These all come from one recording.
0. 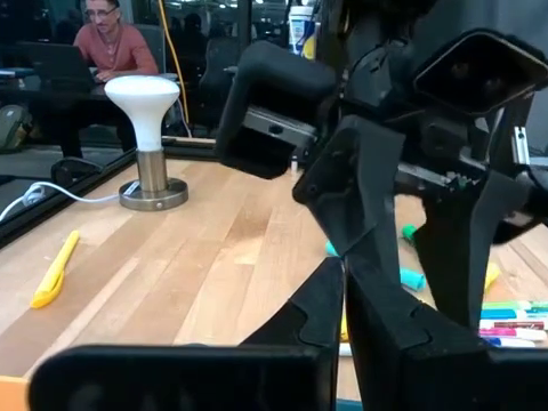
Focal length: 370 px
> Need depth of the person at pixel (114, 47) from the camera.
241.5 cm
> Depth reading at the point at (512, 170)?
18.2 cm
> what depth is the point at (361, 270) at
9.1 cm
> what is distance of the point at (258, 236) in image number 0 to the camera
49.1 cm
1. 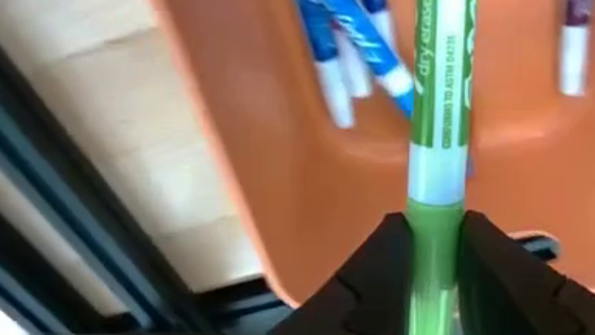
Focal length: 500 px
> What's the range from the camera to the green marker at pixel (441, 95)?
8.3 cm
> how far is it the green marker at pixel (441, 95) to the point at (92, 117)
17.7 cm
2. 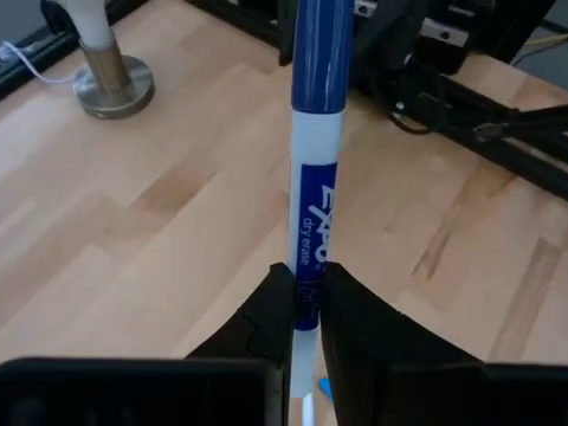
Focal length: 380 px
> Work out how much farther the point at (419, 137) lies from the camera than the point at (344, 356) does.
42.6 cm
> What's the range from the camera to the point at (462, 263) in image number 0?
14.8 cm
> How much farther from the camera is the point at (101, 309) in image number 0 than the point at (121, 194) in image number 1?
11.1 cm
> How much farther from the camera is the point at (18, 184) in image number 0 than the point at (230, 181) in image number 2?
248.5 cm
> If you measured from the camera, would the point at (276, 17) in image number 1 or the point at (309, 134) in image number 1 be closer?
the point at (276, 17) in image number 1
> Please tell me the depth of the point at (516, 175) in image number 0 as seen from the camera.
18.1 cm
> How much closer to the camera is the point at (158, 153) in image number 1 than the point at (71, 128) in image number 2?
23.0 cm
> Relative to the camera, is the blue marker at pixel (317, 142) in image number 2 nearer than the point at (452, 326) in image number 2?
yes
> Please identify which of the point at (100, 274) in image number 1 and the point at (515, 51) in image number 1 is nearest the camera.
the point at (515, 51) in image number 1
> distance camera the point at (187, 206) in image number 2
42.2 cm
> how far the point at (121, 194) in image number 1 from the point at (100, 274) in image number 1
4.0 cm
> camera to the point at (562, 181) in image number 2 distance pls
45.3 cm
